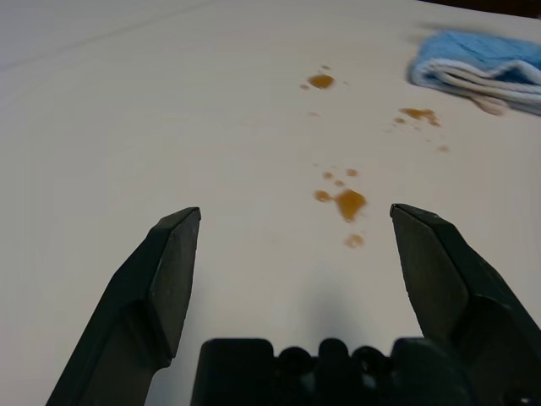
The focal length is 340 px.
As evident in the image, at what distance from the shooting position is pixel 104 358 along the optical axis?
0.215 feet

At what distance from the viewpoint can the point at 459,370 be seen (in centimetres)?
5.8

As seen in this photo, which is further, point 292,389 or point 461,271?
point 461,271

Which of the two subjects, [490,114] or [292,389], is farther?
[490,114]

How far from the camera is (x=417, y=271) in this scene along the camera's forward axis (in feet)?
0.337

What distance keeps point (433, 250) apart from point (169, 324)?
74 mm

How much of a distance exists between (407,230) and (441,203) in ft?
0.543

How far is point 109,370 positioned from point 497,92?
42.4 centimetres

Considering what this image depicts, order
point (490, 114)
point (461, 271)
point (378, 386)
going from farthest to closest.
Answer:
point (490, 114)
point (461, 271)
point (378, 386)

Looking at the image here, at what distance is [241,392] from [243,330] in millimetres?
122

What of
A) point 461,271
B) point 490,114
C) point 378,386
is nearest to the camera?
point 378,386

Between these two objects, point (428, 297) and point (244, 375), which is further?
point (428, 297)

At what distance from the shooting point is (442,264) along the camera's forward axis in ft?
0.288

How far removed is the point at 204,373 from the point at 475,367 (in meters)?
0.063

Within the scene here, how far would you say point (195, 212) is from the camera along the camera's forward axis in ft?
0.393

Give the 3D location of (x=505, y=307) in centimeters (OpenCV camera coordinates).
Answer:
(5.0, 2.2, 7.1)

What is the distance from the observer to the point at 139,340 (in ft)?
0.258

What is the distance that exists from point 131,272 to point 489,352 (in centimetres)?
8.5

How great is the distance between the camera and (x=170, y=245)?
9.4cm

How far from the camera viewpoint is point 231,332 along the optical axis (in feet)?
0.572

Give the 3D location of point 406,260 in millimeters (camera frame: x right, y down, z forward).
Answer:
(45, 19, 112)

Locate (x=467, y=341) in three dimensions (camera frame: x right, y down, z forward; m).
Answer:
(0.046, 0.033, 0.079)

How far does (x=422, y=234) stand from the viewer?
0.100 metres
